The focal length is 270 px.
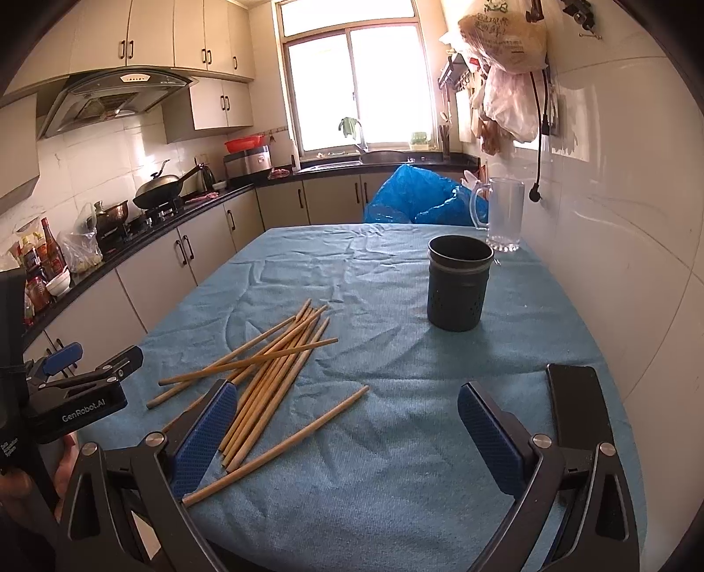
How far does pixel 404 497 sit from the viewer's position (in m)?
0.165

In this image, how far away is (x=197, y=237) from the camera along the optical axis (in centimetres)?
119.3

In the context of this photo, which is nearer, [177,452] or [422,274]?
[177,452]

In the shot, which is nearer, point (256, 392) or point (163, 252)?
point (256, 392)

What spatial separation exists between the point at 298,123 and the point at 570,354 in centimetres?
238.6

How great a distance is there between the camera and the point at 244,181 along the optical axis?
1626 millimetres

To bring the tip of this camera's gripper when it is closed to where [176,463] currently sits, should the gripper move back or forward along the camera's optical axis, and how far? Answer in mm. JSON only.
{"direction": "back", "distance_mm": 71}

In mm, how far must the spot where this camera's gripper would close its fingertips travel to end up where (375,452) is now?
118

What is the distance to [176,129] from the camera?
1.255 m

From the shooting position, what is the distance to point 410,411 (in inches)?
9.25

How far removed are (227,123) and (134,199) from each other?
3.162 ft

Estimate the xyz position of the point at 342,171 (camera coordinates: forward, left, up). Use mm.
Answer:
(1477, 29, 798)

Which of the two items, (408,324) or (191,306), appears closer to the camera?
(408,324)

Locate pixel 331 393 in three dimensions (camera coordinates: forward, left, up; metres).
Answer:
(0.265, 0.015, -0.089)

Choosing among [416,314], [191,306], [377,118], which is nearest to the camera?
[416,314]

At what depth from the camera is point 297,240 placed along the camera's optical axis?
65.3cm

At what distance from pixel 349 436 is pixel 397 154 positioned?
1.720 meters

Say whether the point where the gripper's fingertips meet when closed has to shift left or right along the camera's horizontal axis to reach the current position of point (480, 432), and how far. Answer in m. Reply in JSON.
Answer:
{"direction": "right", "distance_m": 0.050}

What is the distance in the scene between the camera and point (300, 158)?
80.73 inches

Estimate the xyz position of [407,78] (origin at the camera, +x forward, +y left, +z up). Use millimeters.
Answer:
(1487, -461, 1732)

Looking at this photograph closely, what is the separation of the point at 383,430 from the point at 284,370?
12.9cm

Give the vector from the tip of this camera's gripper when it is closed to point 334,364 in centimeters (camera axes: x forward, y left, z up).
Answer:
(17.1, 1.5, -3.0)

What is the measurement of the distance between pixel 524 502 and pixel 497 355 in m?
0.270

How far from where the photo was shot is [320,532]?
144 mm

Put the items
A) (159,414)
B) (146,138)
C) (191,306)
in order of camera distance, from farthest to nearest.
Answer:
(146,138), (191,306), (159,414)

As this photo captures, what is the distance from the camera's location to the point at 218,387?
0.098 metres

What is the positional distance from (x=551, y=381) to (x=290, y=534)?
0.283m
